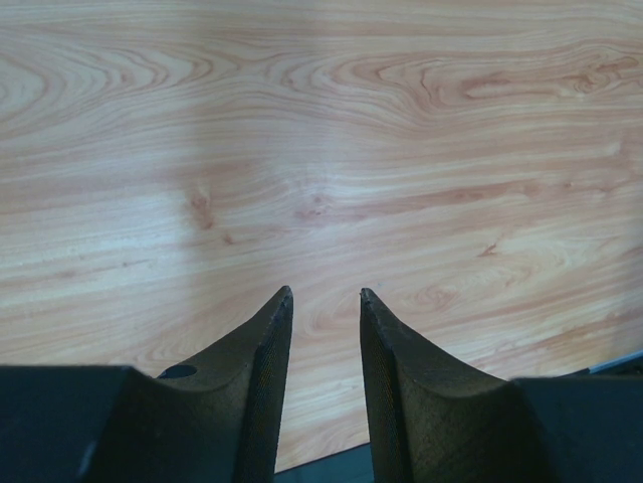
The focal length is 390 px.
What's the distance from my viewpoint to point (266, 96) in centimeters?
28.4 cm from the camera.
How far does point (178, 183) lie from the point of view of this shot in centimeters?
That's 28.3 cm.
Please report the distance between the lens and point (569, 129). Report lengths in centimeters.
Looks like 38.6 cm.
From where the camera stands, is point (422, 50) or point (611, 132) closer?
Point (422, 50) is closer.
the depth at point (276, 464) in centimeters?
39.8 cm, roughly.
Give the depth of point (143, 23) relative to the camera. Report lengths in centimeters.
The depth is 24.6 cm.
